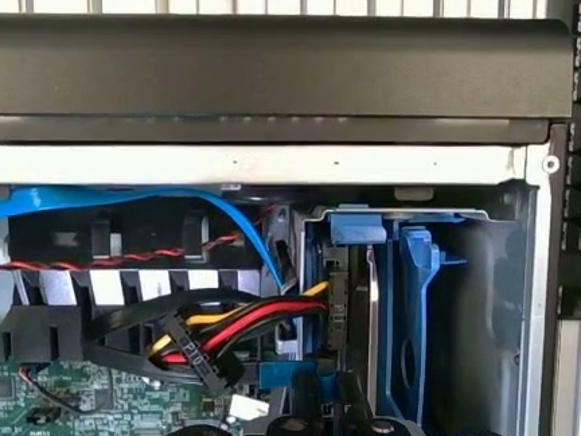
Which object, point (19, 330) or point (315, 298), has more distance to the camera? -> point (19, 330)
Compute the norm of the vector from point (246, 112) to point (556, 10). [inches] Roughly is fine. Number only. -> 10
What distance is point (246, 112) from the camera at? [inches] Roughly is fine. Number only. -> 6
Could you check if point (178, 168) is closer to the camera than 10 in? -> yes
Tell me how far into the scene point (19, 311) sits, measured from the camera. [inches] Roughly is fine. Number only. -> 9
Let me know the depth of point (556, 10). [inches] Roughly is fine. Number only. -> 12
